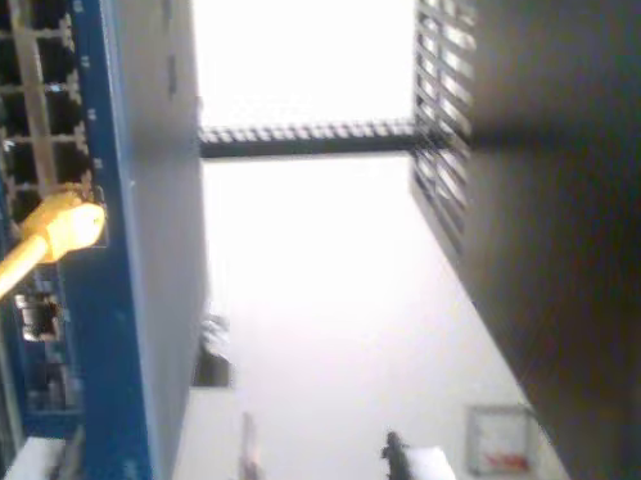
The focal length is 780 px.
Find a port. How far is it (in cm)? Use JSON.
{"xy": [37, 307], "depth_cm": 23.7}
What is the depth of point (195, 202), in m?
0.396
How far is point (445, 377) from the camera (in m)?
4.064
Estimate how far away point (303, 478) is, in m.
2.627
